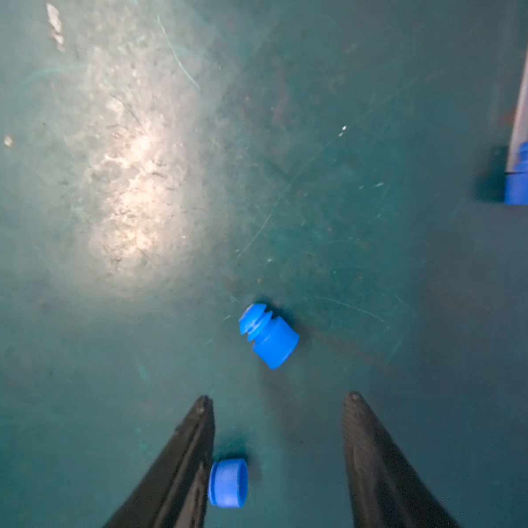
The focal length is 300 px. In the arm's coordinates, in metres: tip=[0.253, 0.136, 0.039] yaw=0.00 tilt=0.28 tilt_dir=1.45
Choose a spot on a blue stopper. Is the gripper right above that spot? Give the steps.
Blue stopper: at (273, 336)
Where the gripper would land: (271, 370)
Error right in the image ≈ 0.000 m
Error up in the image ≈ 0.014 m
Image right, in the arm's axes = (cos(yaw), sin(yaw)) = (cos(0.00), sin(0.00)) = (1.000, 0.000)
Image up, in the arm's axes = (-sin(yaw), cos(yaw)) = (0.000, 1.000)
Move = error right × image right + error up × image up = 0.000 × (1.000, 0.000) + 0.014 × (0.000, 1.000) = (0.000, 0.014) m
Target = tip + move = (0.253, 0.136) + (0.000, 0.014) = (0.253, 0.150) m
Distance to move = √(0.000² + 0.014²) = 0.014 m
Lined up (within 0.02 m)? 0.014 < 0.02, so yes
